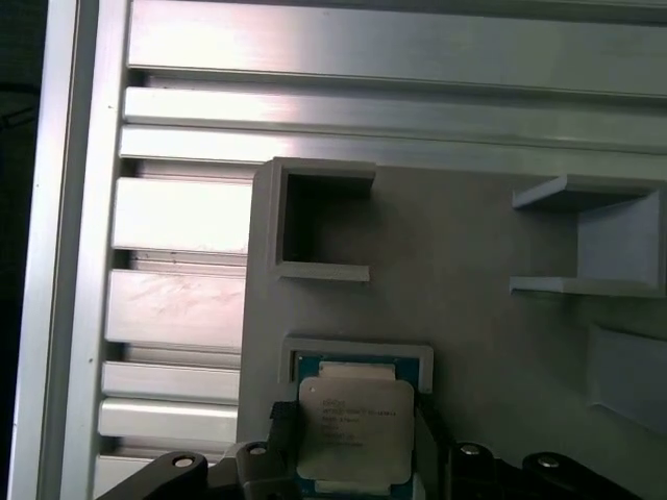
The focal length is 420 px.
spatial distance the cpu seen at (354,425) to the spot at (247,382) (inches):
2
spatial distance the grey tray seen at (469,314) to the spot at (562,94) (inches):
4
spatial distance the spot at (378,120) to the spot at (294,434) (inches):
5
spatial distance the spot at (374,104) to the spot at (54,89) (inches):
6
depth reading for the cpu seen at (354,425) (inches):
6
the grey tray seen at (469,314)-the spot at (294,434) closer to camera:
spot at (294,434)
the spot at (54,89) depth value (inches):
7
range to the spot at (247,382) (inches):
7
